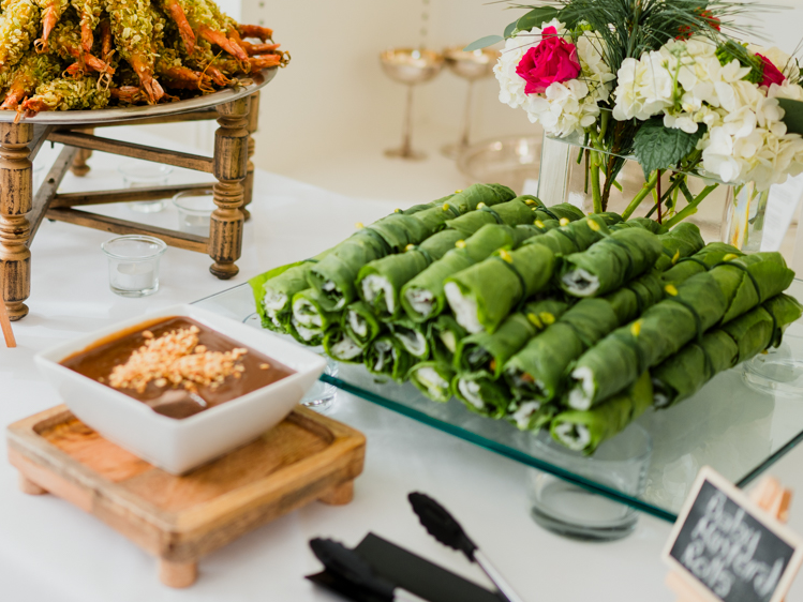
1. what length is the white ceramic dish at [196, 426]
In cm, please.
18.0
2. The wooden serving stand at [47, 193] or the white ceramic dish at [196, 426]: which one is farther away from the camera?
wooden serving stand
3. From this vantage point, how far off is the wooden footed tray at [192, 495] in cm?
119.3
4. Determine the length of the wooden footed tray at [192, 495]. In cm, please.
23.8
